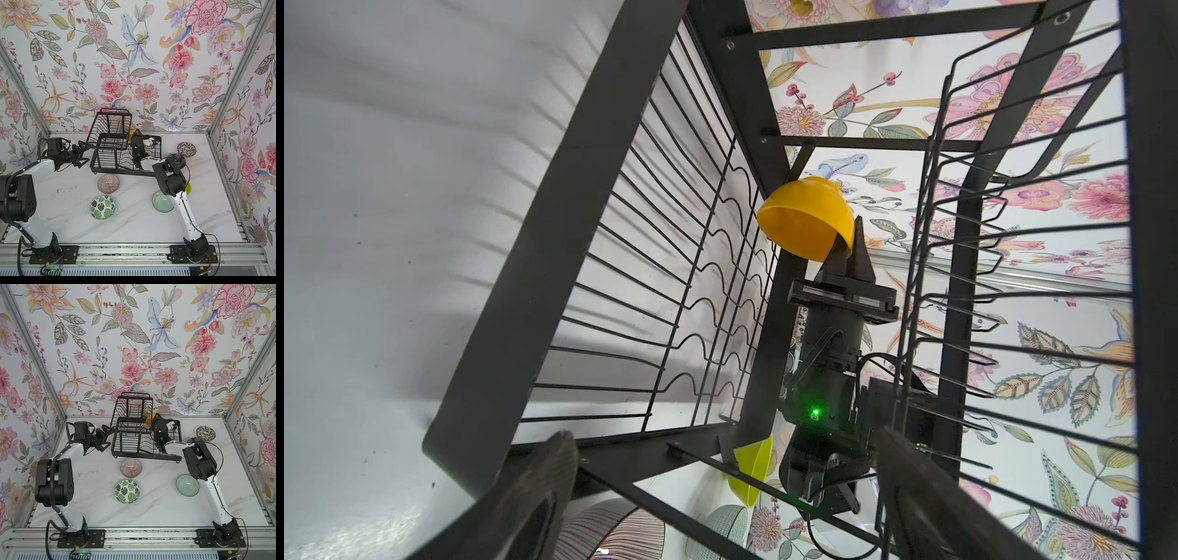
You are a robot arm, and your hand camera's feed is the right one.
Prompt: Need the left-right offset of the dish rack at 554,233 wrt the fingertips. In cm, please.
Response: 7.4 cm to the left

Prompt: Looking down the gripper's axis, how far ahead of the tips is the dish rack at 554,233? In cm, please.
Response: 7.0 cm

